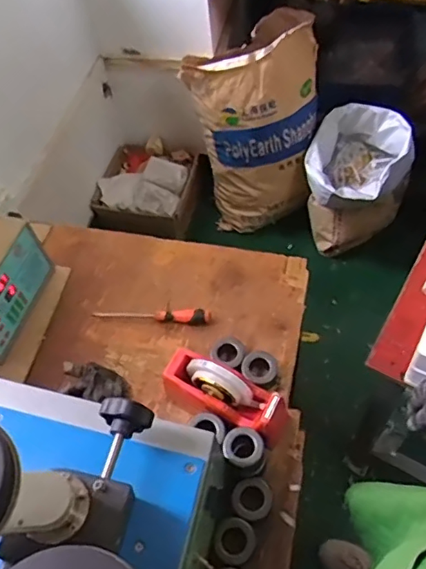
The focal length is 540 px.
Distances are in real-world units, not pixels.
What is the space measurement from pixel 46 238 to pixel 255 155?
2.511ft

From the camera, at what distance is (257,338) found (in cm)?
99.4

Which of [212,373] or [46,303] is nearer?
[212,373]

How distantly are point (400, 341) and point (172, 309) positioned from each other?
0.422 meters

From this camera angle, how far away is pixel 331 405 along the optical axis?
1566 mm

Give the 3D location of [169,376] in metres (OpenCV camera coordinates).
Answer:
(-0.069, 0.145, 0.856)

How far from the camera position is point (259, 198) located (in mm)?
1766

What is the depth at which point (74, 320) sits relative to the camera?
1.073 m

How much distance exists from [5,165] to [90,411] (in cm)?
95.1

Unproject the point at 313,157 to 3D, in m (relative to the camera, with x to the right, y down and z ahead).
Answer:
(0.308, -0.391, 1.642)

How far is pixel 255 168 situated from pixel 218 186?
0.175 metres

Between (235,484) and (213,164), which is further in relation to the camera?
(213,164)

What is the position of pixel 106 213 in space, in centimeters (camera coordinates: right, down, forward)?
(-36.1, -24.0, 183.3)

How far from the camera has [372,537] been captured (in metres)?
0.846

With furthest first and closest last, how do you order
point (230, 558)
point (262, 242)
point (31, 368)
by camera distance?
point (262, 242), point (31, 368), point (230, 558)

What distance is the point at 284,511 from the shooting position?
81.3 centimetres

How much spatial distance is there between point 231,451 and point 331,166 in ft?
3.859

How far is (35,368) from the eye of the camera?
1017 mm

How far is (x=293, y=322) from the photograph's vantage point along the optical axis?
3.257 ft

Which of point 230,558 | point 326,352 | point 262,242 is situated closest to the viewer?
point 230,558

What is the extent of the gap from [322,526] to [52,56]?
1472mm

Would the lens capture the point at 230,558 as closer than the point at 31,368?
Yes

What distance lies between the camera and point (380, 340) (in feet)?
3.029
